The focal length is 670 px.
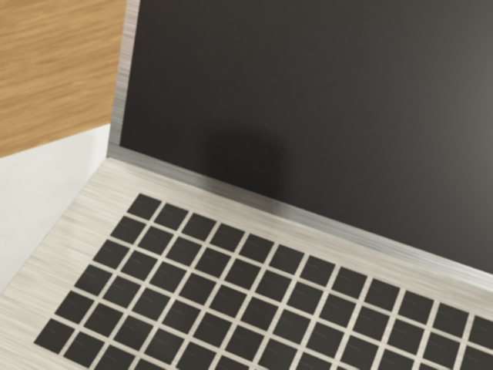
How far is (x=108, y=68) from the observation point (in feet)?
5.112

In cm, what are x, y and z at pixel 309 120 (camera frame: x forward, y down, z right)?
(38.4, -3.7, 3.6)

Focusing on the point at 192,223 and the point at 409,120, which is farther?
the point at 192,223

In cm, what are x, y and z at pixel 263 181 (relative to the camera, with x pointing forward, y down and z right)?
(40.5, -0.2, 1.0)

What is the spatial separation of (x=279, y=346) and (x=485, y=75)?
6.89 inches

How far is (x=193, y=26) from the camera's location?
15.56 inches

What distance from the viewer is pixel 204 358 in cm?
35.0

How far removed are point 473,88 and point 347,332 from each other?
14.3 cm

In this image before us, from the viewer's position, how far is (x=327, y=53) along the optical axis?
1.213 feet

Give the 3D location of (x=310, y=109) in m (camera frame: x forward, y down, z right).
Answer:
(0.382, -0.043, 0.036)

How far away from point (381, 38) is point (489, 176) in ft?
0.303

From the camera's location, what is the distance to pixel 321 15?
0.366 meters

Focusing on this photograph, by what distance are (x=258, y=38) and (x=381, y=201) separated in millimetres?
116

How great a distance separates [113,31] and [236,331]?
1.401 metres

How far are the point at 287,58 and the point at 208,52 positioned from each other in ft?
0.161

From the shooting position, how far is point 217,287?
0.378m

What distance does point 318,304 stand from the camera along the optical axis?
14.52 inches

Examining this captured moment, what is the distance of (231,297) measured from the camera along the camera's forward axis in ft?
1.221

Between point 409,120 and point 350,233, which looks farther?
point 350,233

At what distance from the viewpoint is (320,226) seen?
399 millimetres
